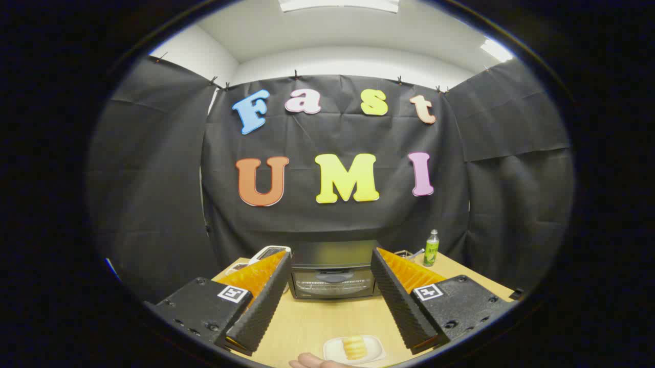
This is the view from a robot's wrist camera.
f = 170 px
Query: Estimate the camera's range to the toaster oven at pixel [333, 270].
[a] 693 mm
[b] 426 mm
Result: [b]
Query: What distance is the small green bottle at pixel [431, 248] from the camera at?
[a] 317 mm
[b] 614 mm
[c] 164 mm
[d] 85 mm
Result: [b]
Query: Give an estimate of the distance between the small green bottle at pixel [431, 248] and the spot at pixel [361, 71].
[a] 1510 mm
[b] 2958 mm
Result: [a]
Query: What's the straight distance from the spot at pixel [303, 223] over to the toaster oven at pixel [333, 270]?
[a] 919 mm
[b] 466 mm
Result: [b]
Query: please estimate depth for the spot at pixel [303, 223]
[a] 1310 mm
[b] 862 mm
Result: [b]
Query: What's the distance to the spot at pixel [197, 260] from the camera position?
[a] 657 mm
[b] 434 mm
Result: [a]
